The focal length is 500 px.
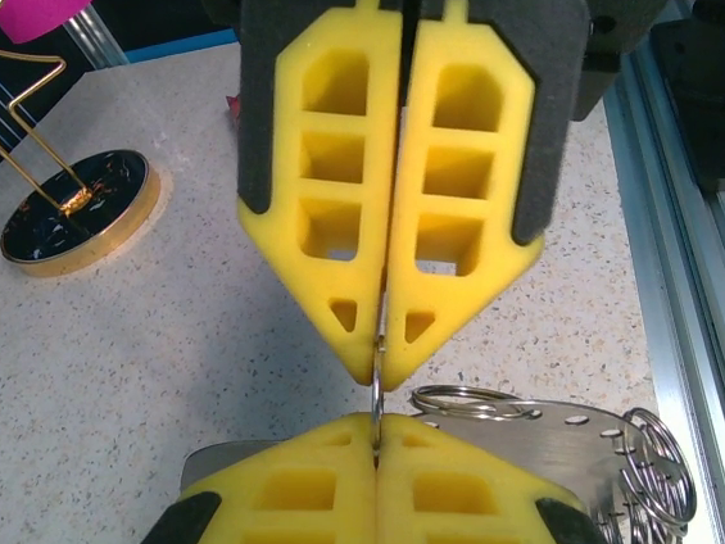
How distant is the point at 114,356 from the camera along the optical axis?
14.40 inches

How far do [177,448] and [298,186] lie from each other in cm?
27.1

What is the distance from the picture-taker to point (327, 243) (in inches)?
3.87

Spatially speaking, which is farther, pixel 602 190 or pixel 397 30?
pixel 602 190

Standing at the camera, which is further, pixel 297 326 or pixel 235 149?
pixel 235 149

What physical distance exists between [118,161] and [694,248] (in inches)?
19.90

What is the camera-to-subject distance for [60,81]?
0.732m

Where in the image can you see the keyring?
(377, 395)

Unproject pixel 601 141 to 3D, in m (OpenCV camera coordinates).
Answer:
(0.175, -0.095, 0.359)

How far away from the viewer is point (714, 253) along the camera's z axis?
0.281 meters

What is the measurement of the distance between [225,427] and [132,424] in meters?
0.069

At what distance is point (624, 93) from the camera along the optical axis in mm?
392

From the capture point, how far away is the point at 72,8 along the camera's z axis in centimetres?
43.3

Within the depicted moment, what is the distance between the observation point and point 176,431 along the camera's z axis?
31.1 cm

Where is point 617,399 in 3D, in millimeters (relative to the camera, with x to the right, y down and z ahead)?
(127, 63, 246)

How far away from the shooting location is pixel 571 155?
35.8 cm

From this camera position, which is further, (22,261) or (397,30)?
(22,261)

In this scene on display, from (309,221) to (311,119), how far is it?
18 millimetres
